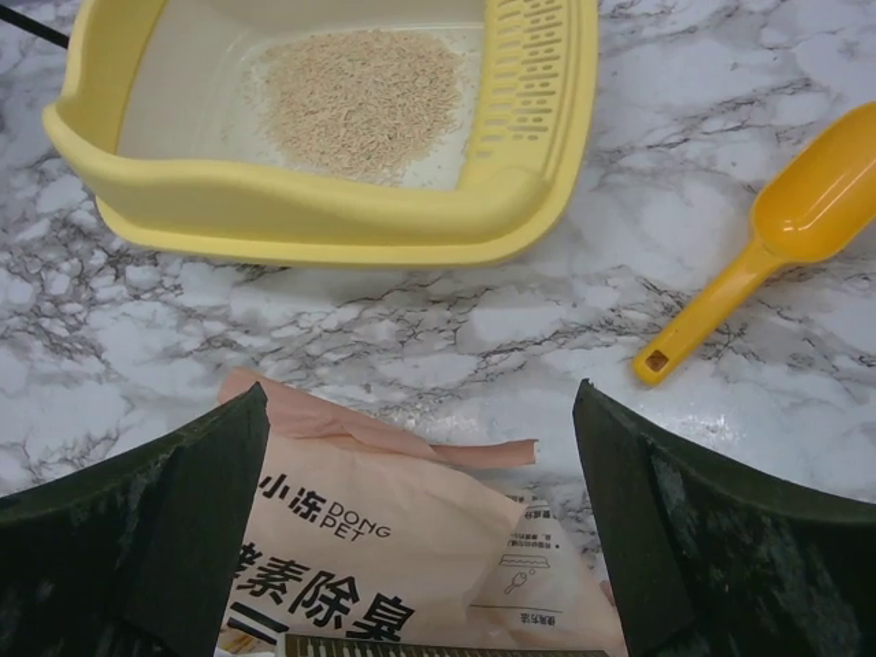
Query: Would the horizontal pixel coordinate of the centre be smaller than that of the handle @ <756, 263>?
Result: yes
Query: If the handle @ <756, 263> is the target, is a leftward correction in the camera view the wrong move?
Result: yes
